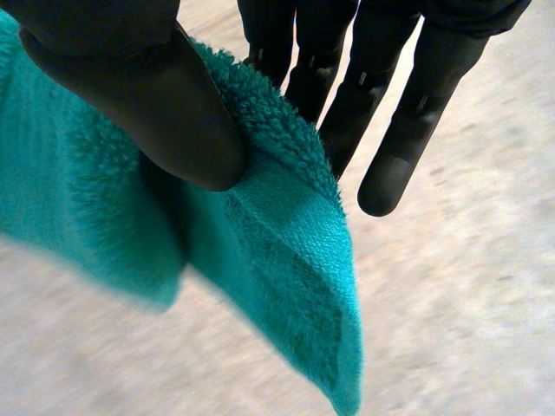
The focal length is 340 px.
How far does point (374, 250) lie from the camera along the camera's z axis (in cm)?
61.6

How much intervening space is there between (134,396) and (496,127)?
2.741 ft

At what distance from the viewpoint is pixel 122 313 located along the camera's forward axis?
0.517 m

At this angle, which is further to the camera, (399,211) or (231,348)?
(399,211)

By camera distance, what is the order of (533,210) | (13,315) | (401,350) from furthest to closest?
(533,210)
(401,350)
(13,315)

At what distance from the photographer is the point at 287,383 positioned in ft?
1.804

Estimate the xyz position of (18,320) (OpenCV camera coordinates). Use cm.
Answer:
(-36.9, 16.6, 48.8)

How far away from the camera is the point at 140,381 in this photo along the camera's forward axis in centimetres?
50.8

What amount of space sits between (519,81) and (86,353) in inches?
38.60

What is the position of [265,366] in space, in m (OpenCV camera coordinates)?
(-0.014, 0.259, 0.548)

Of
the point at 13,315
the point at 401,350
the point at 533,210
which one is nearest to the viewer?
the point at 13,315

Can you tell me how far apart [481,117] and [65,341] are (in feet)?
2.819

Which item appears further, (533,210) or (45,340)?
(533,210)

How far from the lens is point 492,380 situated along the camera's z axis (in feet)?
2.049

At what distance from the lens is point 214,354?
1.754 feet

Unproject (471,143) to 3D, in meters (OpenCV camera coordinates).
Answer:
(0.402, -0.127, 0.694)

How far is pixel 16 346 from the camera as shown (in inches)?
19.00

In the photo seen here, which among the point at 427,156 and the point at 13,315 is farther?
the point at 427,156

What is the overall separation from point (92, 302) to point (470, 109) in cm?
78.9

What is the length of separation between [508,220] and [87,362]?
79.8 cm

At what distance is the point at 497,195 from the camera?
68.8 centimetres

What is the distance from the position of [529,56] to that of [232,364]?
2.920ft

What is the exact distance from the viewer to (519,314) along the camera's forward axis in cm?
65.7
